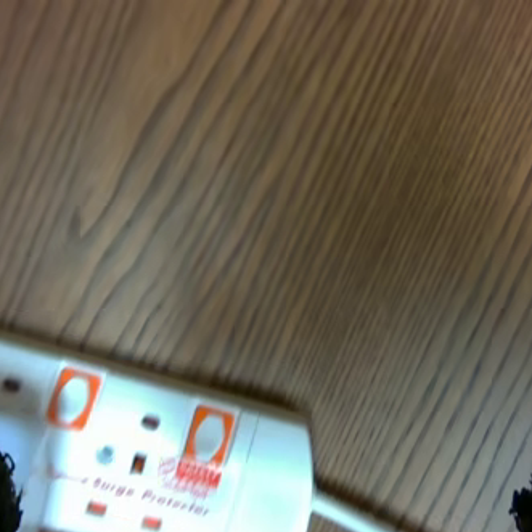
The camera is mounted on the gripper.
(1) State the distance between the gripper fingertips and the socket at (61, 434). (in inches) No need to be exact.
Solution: About 5 inches from the socket at (61, 434).
